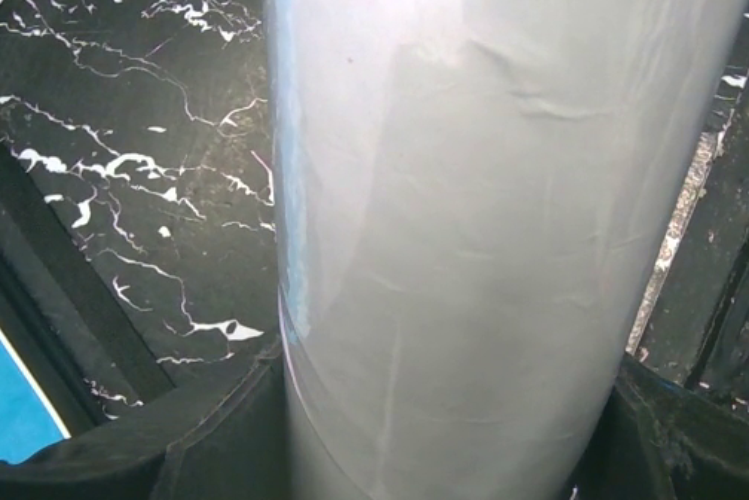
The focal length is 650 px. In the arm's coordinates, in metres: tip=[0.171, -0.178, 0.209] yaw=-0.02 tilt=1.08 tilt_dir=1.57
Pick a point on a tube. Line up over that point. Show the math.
Tube: pixel (503, 23)
Spot straight below the gripper: (436, 329)
Offset right in the image ≈ 0.009 m
Offset up in the image ≈ 0.022 m
Image right, in the arm's axes = (cos(yaw), sin(yaw)) = (cos(-0.02), sin(-0.02)) = (1.000, -0.020)
Image up, in the arm's axes = (-sin(yaw), cos(yaw)) = (0.020, 1.000)
Move = offset right × image right + offset up × image up = 0.009 × (1.000, -0.020) + 0.022 × (0.020, 1.000) = (0.009, 0.022) m
New position = tip + move = (0.171, -0.178) + (0.009, 0.022) = (0.180, -0.156) m
Length of the move = √(0.009² + 0.022²) = 0.024 m
Lined up before the move (within 0.02 m)? 0.024 ≥ 0.02, so no
